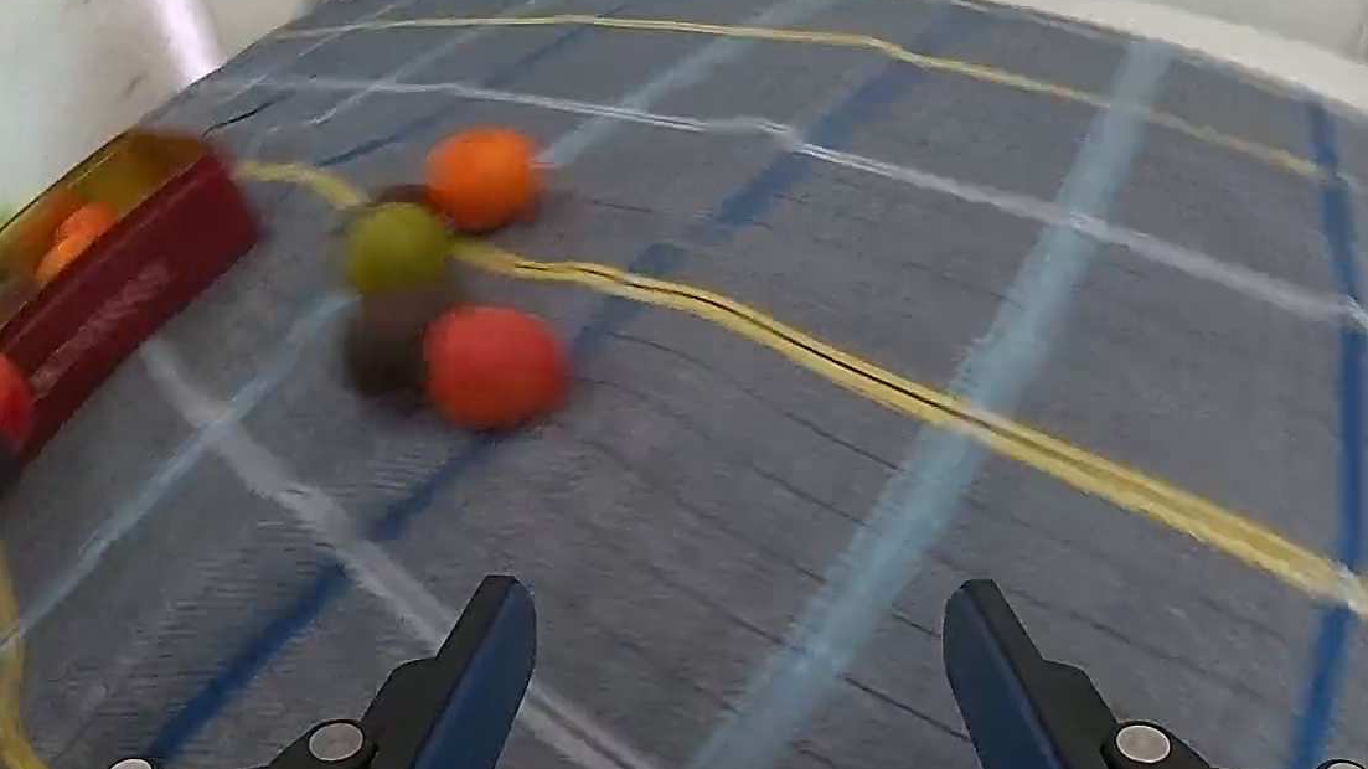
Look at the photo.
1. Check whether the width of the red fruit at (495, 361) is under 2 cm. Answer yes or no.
no
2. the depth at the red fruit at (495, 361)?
18.6 cm
